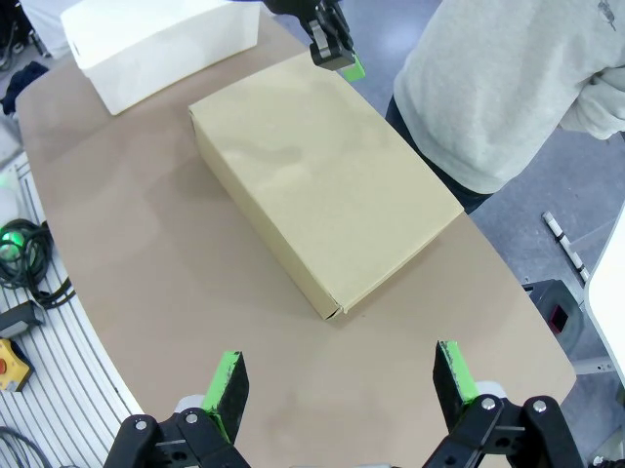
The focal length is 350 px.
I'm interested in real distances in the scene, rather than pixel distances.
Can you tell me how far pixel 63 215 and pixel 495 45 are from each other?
2.481 feet

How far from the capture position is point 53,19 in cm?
171.6

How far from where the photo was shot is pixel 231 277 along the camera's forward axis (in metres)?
0.496

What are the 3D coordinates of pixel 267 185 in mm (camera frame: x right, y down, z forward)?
(-53, -68, 414)

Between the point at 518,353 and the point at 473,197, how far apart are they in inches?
15.50

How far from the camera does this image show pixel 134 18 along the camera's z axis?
23.08 inches

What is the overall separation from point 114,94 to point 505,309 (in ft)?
2.514

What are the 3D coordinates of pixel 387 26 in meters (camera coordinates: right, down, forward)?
(0.535, -1.529, 2.135)

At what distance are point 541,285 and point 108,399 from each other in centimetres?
137.3

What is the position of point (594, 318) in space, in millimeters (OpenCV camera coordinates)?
(552, 147, 520)

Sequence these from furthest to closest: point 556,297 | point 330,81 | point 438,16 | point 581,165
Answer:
point 581,165, point 556,297, point 438,16, point 330,81

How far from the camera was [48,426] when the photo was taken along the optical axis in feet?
1.572

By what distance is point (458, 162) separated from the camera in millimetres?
674

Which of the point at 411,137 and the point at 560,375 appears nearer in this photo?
the point at 560,375

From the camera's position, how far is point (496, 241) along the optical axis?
5.105 ft

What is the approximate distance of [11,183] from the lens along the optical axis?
0.620m

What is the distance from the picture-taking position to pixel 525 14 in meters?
0.365

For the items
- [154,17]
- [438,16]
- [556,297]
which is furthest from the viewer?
[556,297]

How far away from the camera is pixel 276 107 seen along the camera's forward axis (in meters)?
0.450

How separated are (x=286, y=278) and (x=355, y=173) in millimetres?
180

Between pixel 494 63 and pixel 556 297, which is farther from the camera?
pixel 556 297

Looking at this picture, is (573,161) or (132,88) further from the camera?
(573,161)

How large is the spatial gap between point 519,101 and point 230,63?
53.7 centimetres
